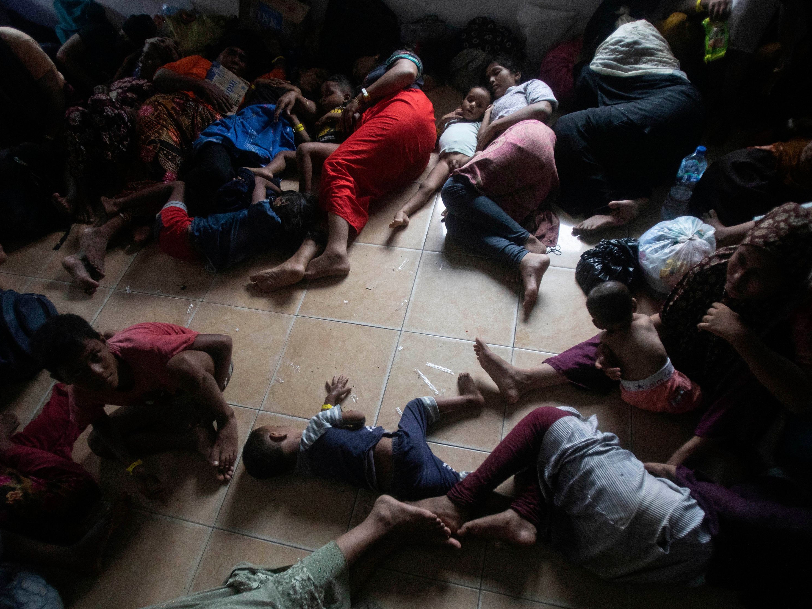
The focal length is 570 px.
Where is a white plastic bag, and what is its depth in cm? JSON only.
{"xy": [673, 250], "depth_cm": 151.5}
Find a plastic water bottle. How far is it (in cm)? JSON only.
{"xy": [685, 183], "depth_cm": 180.6}
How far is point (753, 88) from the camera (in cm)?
186.3
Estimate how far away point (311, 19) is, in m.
2.467
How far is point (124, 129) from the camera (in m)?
2.024
